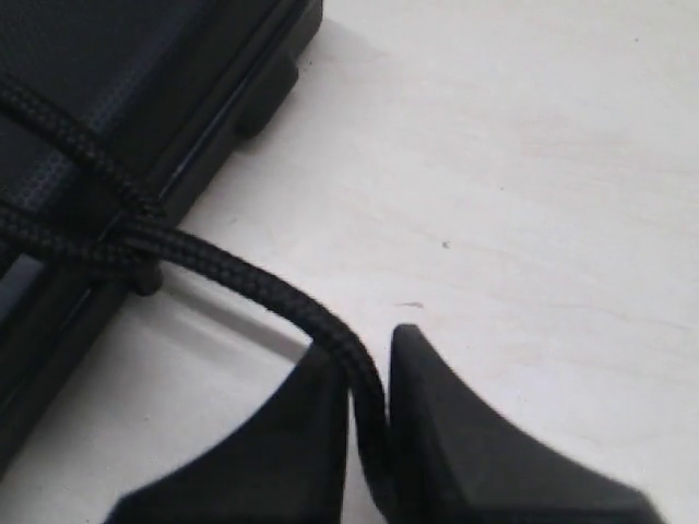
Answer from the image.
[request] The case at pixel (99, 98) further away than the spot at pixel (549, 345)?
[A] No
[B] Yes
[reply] [A]
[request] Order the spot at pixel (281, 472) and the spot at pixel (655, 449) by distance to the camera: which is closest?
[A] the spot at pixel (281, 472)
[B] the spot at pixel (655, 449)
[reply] [A]
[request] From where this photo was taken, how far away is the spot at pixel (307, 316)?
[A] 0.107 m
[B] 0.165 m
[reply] [A]
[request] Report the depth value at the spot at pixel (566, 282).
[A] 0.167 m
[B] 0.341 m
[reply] [A]
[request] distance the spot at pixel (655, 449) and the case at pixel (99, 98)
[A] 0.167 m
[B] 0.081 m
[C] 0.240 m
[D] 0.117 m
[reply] [A]
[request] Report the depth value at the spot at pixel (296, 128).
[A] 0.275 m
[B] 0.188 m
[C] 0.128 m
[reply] [B]
